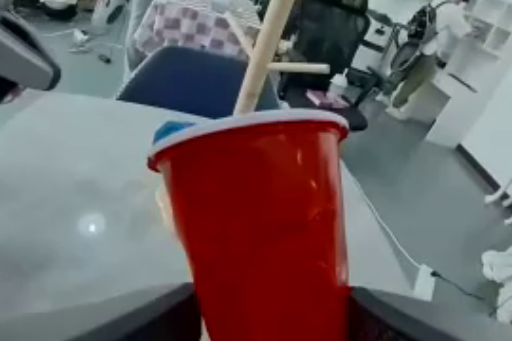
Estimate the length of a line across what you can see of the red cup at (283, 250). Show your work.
Physical span: about 4.9 cm
Edge pixels: (185, 252), (345, 250)
Span in the image = sqrt((345 - 185)^2 + (252 - 250)^2) = 160 px
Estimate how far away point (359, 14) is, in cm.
174.3
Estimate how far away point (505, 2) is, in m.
2.660
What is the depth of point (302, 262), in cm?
8.1
